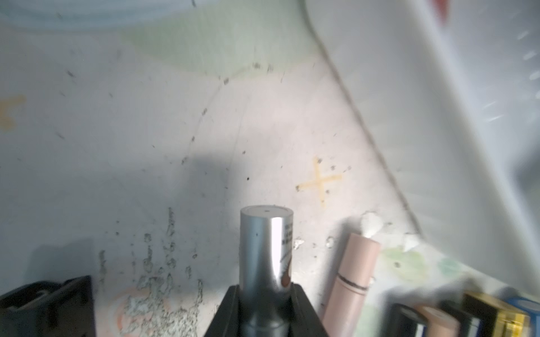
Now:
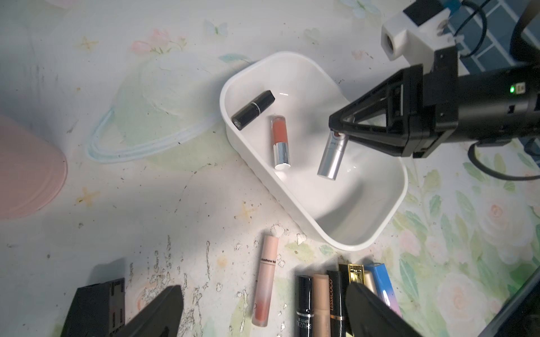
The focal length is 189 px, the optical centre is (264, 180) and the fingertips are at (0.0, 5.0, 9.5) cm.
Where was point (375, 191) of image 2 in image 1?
out of view
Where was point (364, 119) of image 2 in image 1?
out of view
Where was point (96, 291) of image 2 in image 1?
[23, 321]
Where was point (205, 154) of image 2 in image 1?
[249, 39]
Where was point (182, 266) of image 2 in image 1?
[195, 267]
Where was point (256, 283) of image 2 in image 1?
[324, 310]
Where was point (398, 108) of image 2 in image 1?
out of view
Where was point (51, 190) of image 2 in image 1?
out of view
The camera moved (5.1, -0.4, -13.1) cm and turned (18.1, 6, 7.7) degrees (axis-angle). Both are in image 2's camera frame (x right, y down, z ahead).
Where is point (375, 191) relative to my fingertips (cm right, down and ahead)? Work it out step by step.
Same point in image 1: out of view, so can't triangulate
Depth by eye ≈ 29.1 cm
Right of the camera = (x - centre x) · depth / focal length = (375 - 264) · 29.1 / 189 = 17.1 cm
Down from the camera = (y - centre y) · depth / focal length = (191 - 180) · 29.1 / 189 = 1.7 cm
Offset = (right, down, depth) - fingertips = (17.1, 1.7, 29.1) - (0.0, 5.0, 9.5) = (17.1, -3.3, 19.6) cm
Between the fingers? no
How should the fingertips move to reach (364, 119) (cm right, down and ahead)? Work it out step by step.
Same point in image 1: out of view, so can't triangulate
Depth by eye ≈ 21.7 cm
Right of the camera ≈ 11.5 cm
Down from the camera ≈ -6.6 cm
Offset = (right, down, depth) - fingertips = (11.5, -6.6, 21.7) - (0.0, 5.0, 9.5) = (11.5, -11.6, 12.2) cm
Between the fingers? no
